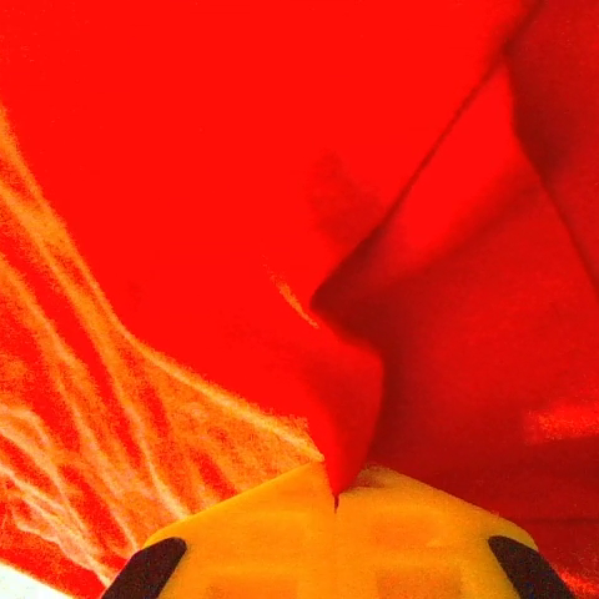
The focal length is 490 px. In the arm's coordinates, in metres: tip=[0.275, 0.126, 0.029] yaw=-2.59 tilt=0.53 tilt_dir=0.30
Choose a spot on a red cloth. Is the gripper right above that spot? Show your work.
Red cloth: at (417, 236)
Going straight down, the gripper lands at: (362, 453)
Gap right in the picture ≈ 0.009 m
Gap up in the picture ≈ 0.046 m
Picture right, in the arm's axes = (cos(yaw), sin(yaw)) = (cos(-2.59), sin(-2.59)) = (-0.852, -0.524)
Picture up, in the arm's axes = (-sin(yaw), cos(yaw)) = (0.524, -0.852)
Move = gap right · picture right + gap up · picture up = 0.009 · (-0.852, -0.524) + 0.046 · (0.524, -0.852) = (0.016, -0.044) m
New position = tip + move = (0.275, 0.126) + (0.016, -0.044) = (0.291, 0.082) m
Length of the move = √(0.016² + (-0.044)²) = 0.047 m
Lined up (within 0.02 m)? 0.047 ≥ 0.02, so no
